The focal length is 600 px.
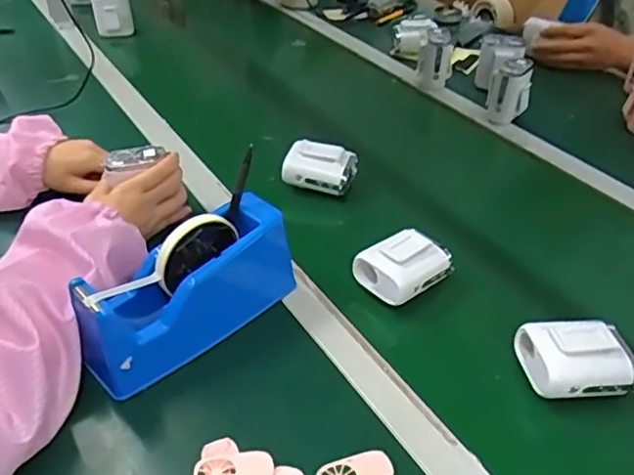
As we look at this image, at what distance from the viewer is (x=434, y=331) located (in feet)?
2.00

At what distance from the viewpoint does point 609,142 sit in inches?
35.26

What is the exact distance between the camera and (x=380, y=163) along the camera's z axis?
1.26 meters

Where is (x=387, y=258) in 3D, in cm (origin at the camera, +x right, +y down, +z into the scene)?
(7.0, 2.1, 58.9)

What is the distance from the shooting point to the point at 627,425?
1.744 feet

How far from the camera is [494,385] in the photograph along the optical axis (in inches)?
21.65

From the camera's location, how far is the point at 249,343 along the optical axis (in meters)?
0.57

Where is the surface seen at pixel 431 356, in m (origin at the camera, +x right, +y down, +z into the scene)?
(0.115, 0.119, 0.597)

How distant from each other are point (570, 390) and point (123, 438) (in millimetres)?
371

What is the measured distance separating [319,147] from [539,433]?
16.15 inches

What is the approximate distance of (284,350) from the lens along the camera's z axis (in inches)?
22.07

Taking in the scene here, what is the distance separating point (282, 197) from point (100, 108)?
382mm

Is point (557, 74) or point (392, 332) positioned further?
point (557, 74)

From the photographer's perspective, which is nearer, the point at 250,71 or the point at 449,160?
the point at 449,160

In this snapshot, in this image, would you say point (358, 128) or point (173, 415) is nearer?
point (173, 415)

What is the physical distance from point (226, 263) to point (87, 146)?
32.1 centimetres

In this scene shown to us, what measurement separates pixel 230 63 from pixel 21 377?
1188mm

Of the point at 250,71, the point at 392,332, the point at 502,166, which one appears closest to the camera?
the point at 392,332

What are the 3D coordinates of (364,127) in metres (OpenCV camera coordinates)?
(0.100, -0.232, 1.260)

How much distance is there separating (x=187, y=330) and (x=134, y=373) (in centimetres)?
5.6

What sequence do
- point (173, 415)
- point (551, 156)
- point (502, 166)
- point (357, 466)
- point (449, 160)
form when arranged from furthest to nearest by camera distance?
point (449, 160), point (502, 166), point (551, 156), point (173, 415), point (357, 466)

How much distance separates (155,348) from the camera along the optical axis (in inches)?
19.96

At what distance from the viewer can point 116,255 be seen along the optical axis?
562 mm
